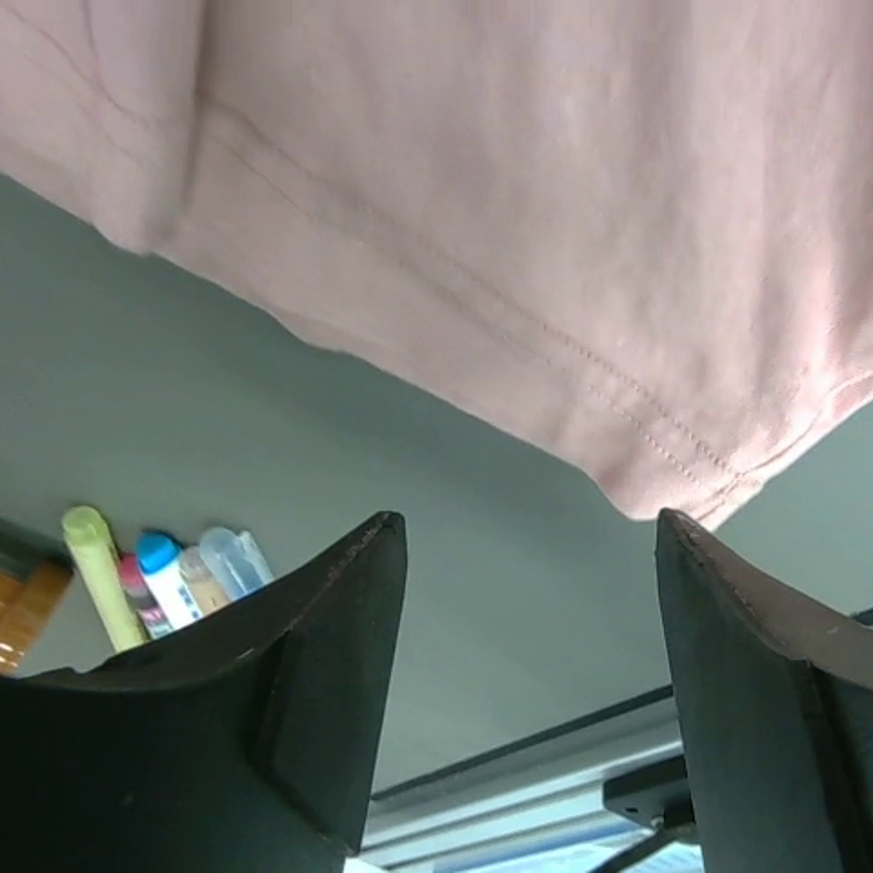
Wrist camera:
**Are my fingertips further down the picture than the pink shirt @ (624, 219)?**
Yes.

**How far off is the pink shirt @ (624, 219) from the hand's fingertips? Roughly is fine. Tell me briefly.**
The Euclidean distance from the gripper fingertips to the pink shirt @ (624, 219) is 6 cm.

